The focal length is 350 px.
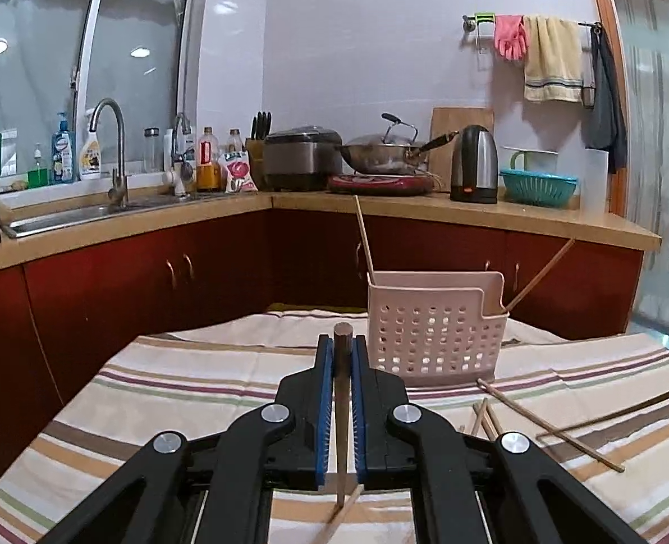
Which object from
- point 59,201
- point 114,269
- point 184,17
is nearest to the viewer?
point 114,269

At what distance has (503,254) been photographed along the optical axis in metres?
0.778

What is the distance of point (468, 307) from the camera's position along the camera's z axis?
397mm

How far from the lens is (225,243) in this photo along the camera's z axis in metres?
0.971

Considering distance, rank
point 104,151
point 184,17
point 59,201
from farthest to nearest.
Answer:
point 184,17, point 104,151, point 59,201

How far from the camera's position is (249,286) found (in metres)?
1.086

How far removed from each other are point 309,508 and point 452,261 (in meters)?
0.719

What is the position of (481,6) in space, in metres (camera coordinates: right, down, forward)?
(0.617, -1.117, 1.041)

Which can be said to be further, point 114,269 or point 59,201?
point 59,201

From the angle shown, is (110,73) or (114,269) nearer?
(114,269)

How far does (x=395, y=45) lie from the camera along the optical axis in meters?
1.297

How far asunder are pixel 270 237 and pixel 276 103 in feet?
3.206

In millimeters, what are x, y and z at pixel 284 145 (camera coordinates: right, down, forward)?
(-183, -456, 1183)

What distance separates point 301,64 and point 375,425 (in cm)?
187.2

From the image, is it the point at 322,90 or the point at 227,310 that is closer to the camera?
the point at 227,310

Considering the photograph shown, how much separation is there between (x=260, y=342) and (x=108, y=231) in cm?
42.5

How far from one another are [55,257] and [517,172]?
125.5 centimetres

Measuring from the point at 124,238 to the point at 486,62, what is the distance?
1.414 metres

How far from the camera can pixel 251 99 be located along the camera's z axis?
5.496 ft

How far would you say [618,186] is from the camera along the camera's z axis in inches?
37.48

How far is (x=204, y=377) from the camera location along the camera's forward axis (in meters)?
0.457

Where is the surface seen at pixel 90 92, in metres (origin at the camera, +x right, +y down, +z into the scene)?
(-1.057, -0.756, 1.063)

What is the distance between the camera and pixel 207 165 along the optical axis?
1.297m
